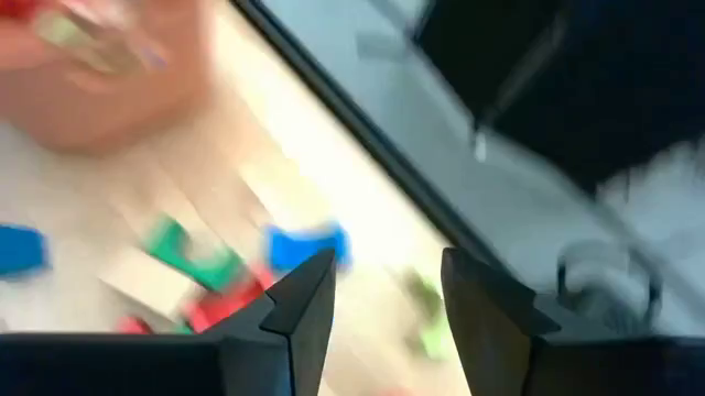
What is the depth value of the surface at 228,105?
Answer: Roughly 349 millimetres.
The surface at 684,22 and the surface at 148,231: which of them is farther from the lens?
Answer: The surface at 684,22.
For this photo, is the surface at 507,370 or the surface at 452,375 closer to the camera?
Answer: The surface at 507,370.
